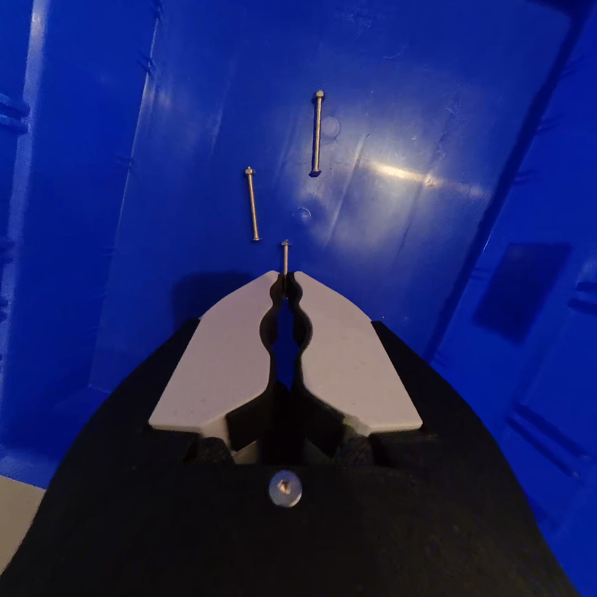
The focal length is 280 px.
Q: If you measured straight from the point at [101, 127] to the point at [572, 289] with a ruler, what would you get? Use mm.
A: 191 mm
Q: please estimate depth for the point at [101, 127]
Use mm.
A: 116 mm
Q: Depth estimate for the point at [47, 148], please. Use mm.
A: 99 mm
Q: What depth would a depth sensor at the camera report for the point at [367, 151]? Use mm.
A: 137 mm
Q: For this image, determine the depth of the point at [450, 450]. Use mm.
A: 62 mm
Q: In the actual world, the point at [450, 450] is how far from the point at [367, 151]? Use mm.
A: 128 mm
